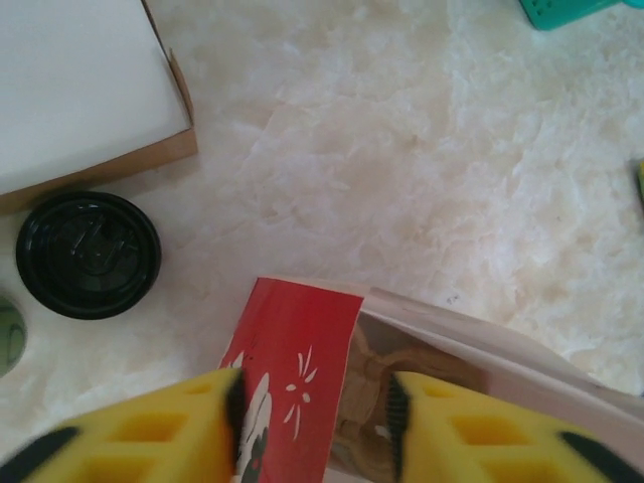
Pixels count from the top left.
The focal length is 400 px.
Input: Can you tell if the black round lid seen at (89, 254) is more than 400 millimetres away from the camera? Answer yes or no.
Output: no
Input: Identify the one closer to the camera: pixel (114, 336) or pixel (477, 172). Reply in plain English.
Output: Of pixel (114, 336) and pixel (477, 172), the one in front from the camera's view is pixel (114, 336).
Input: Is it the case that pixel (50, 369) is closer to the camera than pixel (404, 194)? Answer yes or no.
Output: yes
